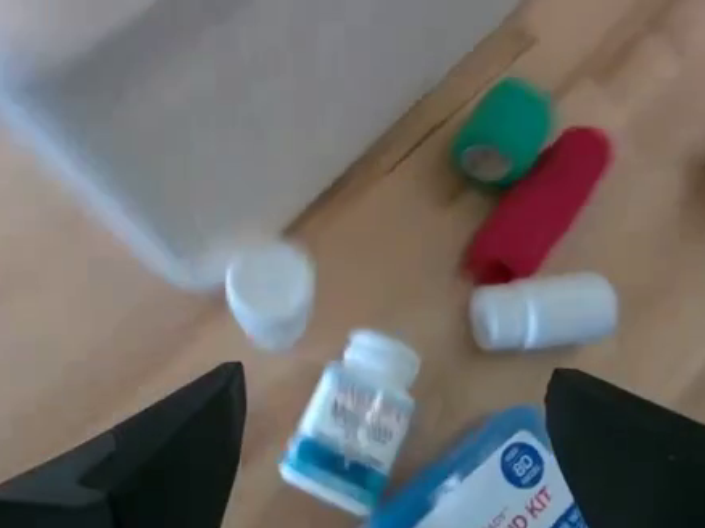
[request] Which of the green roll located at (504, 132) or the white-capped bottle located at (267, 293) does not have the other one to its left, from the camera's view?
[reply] the white-capped bottle
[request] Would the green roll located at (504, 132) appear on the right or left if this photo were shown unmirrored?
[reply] right
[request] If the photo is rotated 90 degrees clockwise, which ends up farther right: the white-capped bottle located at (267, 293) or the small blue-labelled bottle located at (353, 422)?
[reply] the white-capped bottle
